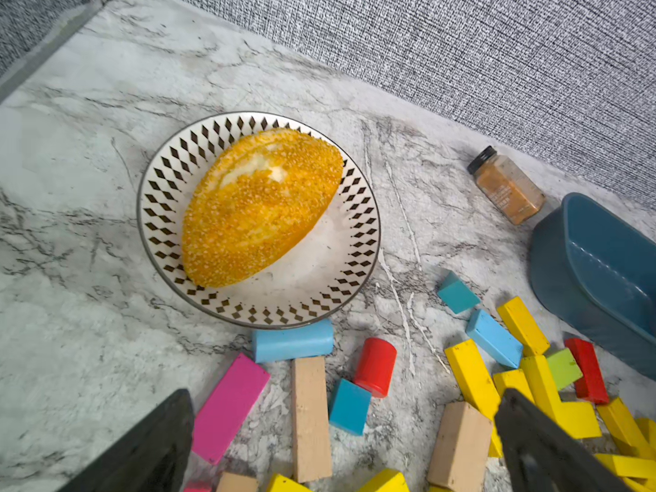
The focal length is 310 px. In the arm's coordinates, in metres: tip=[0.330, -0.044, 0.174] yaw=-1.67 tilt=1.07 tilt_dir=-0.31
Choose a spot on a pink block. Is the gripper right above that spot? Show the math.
Pink block: pixel (231, 402)
Where the gripper would land: (259, 421)
Gap right in the image ≈ -0.023 m
Gap up in the image ≈ 0.010 m
Image right, in the arm's axes = (cos(yaw), sin(yaw)) = (cos(-1.67), sin(-1.67)) = (-0.099, -0.995)
Image up, in the arm's axes = (-sin(yaw), cos(yaw)) = (0.995, -0.099)
Move = gap right × image right + gap up × image up = -0.023 × (-0.099, -0.995) + 0.010 × (0.995, -0.099) = (0.012, 0.022) m
Goal = tip + move = (0.330, -0.044) + (0.012, 0.022) = (0.342, -0.022) m
Length of the move = √(0.012² + 0.022²) = 0.025 m
Lined up (within 0.02 m)? 0.025 ≥ 0.02, so no
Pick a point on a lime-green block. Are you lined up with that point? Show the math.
Lime-green block: pixel (561, 363)
Where the gripper would land: (259, 421)
Gap right in the image ≈ 0.307 m
Gap up in the image ≈ 0.052 m
Image right, in the arm's axes = (cos(yaw), sin(yaw)) = (cos(-1.67), sin(-1.67)) = (-0.099, -0.995)
Image up, in the arm's axes = (-sin(yaw), cos(yaw)) = (0.995, -0.099)
Move = gap right × image right + gap up × image up = 0.307 × (-0.099, -0.995) + 0.052 × (0.995, -0.099) = (0.021, -0.311) m
Goal = tip + move = (0.330, -0.044) + (0.021, -0.311) = (0.351, -0.355) m
Length of the move = √(0.021² + (-0.311)²) = 0.312 m
Lined up (within 0.02 m)? 0.312 ≥ 0.02, so no
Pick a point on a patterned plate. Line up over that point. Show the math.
Patterned plate: pixel (310, 283)
Where the gripper would land: (259, 421)
Gap right in the image ≈ 0.029 m
Gap up in the image ≈ 0.098 m
Image right, in the arm's axes = (cos(yaw), sin(yaw)) = (cos(-1.67), sin(-1.67)) = (-0.099, -0.995)
Image up, in the arm's axes = (-sin(yaw), cos(yaw)) = (0.995, -0.099)
Move = gap right × image right + gap up × image up = 0.029 × (-0.099, -0.995) + 0.098 × (0.995, -0.099) = (0.095, -0.039) m
Goal = tip + move = (0.330, -0.044) + (0.095, -0.039) = (0.425, -0.083) m
Length of the move = √(0.095² + (-0.039)²) = 0.103 m
Lined up before the move (within 0.02 m)? 0.103 ≥ 0.02, so no
